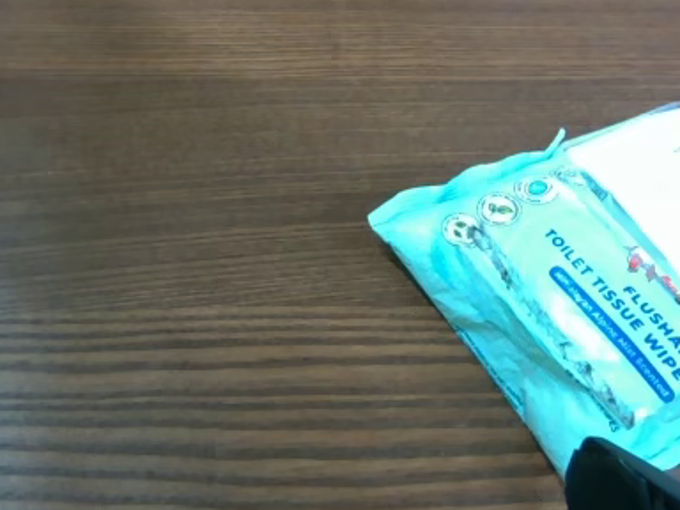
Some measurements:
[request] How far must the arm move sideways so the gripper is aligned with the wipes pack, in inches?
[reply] 4.1 right
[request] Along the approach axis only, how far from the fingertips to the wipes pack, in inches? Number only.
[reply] 4.0
